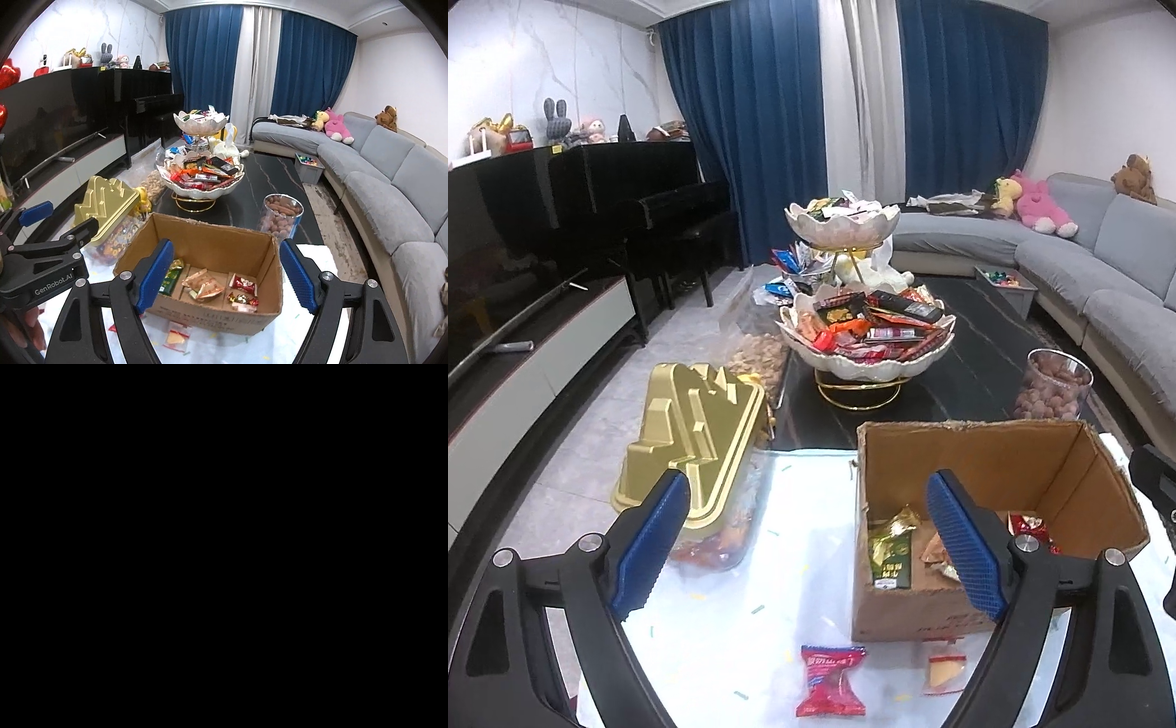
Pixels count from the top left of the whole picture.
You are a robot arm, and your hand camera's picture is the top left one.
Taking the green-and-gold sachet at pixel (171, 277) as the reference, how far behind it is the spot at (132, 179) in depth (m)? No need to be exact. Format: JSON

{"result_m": 0.2}

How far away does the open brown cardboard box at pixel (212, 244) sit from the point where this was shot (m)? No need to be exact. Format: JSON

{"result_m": 0.3}

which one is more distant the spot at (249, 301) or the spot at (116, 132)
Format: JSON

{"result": "spot at (116, 132)"}

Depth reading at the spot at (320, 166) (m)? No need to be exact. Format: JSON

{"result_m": 1.5}

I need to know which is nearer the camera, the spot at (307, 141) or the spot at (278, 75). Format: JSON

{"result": "spot at (307, 141)"}

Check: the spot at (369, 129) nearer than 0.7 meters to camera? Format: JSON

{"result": false}

